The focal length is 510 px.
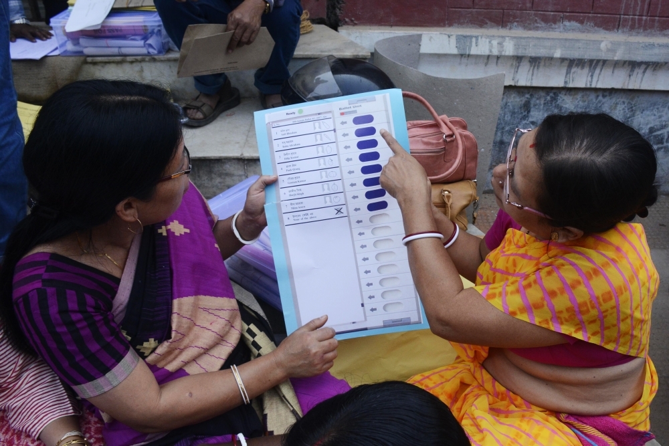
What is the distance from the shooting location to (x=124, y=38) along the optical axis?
10.0ft

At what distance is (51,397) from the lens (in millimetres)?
1317

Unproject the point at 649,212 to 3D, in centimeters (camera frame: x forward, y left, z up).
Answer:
(372, -232, 8)

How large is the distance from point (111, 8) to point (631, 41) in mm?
3519

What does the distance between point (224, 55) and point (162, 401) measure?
174cm

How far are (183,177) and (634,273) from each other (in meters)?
1.12

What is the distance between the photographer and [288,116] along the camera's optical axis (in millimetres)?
1520

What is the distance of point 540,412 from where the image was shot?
1305 mm

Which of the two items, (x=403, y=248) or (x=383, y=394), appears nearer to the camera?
(x=383, y=394)

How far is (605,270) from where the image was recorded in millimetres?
1146

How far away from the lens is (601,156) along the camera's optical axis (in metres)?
1.06

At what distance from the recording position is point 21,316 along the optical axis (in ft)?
3.77

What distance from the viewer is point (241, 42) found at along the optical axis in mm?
2496

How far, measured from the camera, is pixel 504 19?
3.70 metres

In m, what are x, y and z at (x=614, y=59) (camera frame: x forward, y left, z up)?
(3.56, -1.97, 1.16)

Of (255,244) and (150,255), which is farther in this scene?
(255,244)

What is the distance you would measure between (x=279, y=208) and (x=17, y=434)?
0.92 metres

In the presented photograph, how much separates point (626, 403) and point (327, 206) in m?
0.95

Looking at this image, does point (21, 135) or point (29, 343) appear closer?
point (29, 343)

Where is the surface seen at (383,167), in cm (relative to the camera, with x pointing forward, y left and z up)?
(150, -14, 16)

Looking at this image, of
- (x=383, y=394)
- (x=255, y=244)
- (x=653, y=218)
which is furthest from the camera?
(x=653, y=218)

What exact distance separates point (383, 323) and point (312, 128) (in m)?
0.63

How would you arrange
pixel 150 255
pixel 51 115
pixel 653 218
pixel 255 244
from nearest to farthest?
pixel 51 115 → pixel 150 255 → pixel 255 244 → pixel 653 218
